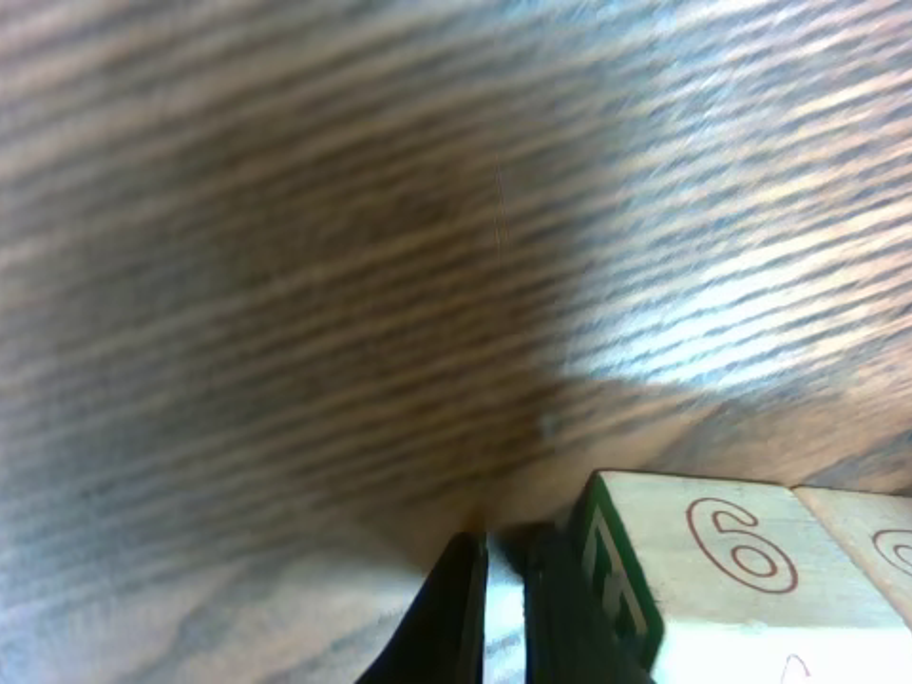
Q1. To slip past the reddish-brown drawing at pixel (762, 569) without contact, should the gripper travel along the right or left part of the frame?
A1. left

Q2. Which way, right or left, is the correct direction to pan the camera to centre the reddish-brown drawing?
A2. right

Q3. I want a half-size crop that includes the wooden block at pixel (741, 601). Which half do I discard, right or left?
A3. left

